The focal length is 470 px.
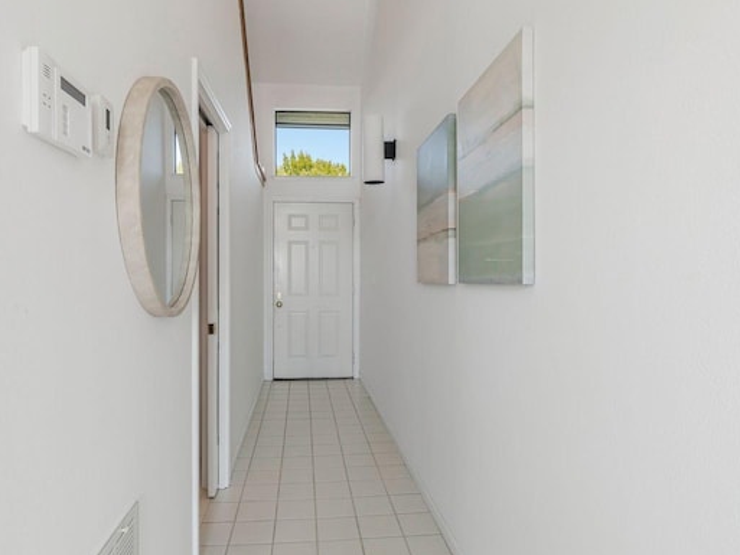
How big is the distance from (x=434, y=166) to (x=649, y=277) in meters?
1.51

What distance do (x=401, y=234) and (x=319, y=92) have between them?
9.21 feet

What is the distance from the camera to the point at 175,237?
1.38m

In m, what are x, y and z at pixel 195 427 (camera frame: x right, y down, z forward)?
(-0.69, 0.59, 1.82)

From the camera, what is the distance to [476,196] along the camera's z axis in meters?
1.69

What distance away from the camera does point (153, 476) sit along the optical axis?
1.33m

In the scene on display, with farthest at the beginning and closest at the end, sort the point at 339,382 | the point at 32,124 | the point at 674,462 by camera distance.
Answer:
the point at 339,382 > the point at 674,462 > the point at 32,124

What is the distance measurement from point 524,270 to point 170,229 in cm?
101

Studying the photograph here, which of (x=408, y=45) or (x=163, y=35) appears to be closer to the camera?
(x=163, y=35)

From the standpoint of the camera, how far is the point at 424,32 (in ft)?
8.39

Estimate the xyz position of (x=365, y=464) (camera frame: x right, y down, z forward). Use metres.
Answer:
(-0.03, 1.17, 2.94)

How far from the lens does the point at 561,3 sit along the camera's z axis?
119 centimetres

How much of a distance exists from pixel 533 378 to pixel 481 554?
31.4 inches

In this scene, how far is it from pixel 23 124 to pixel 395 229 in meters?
2.87

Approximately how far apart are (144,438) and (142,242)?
0.56m

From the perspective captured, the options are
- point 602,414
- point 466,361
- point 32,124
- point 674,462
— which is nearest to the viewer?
point 32,124

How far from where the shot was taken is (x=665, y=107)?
0.86 meters

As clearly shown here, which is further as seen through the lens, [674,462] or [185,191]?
[185,191]

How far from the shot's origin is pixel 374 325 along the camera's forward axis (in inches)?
171

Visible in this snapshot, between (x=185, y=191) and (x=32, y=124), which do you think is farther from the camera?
(x=185, y=191)

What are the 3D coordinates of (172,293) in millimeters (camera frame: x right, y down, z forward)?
(-596, 48, 1389)

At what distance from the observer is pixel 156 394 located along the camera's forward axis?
54.1 inches

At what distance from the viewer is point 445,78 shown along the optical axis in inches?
86.7
